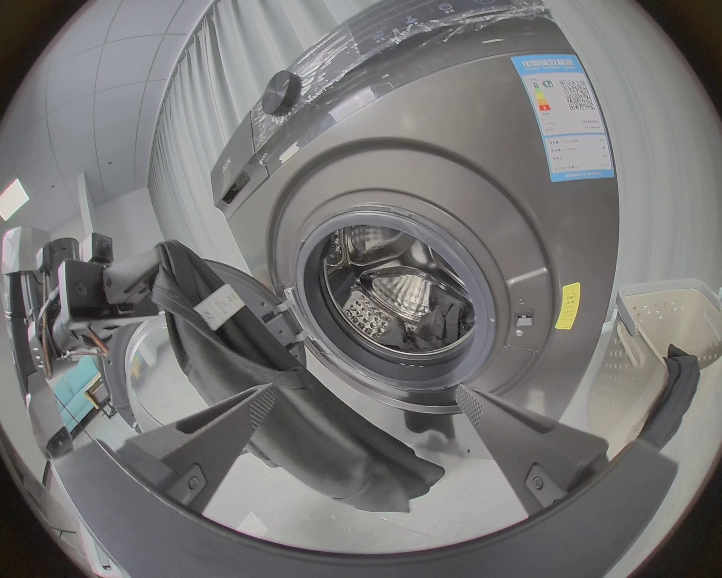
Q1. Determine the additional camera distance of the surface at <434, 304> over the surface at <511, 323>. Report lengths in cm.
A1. 40.2cm

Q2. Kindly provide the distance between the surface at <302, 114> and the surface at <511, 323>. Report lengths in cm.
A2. 33.3cm

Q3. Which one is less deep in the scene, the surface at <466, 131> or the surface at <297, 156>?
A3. The surface at <466, 131>

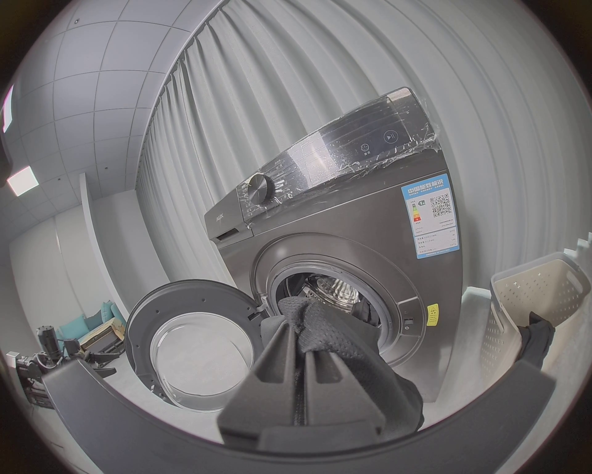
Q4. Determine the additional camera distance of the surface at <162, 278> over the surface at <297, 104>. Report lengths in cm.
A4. 208.3cm

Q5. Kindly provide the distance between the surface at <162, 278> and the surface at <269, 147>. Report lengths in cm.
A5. 364.8cm

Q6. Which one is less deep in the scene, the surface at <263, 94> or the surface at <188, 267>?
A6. The surface at <263, 94>

